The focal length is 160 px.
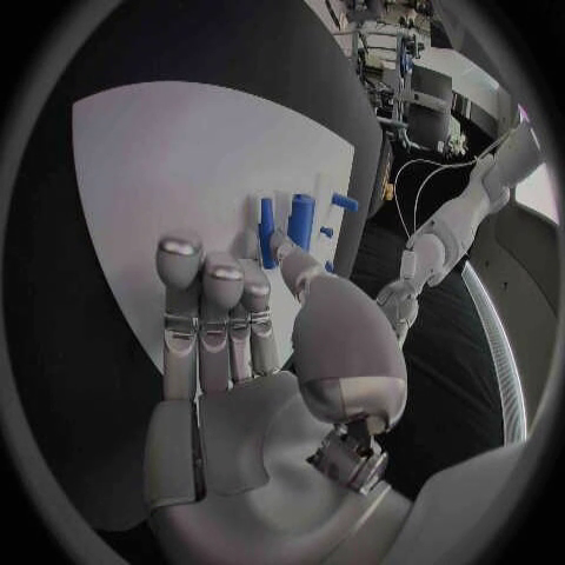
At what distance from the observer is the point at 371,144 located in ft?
1.203

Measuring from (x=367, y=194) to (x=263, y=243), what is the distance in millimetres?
561

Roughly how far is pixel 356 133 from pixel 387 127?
4.058 feet

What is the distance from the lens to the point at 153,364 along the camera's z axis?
102 mm

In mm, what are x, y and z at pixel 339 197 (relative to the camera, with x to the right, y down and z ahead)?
(98, -109, 229)

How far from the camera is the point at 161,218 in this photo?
0.253ft

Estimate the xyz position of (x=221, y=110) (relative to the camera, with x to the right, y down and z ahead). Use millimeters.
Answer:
(-37, -91, 77)

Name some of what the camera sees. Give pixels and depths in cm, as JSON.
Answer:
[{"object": "bar", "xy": [267, 230], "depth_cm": 13.1}]

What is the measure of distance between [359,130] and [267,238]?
33.7cm

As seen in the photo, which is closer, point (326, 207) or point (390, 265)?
point (326, 207)

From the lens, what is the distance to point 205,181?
91 millimetres

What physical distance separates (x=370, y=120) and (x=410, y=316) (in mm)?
424

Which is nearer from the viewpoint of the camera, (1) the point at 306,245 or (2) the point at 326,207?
(1) the point at 306,245

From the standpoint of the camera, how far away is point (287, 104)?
11.5 centimetres

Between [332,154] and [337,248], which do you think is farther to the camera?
[337,248]

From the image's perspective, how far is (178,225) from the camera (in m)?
0.088

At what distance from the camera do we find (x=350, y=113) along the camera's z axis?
21.1 cm

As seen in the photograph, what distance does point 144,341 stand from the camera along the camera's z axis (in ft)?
0.289
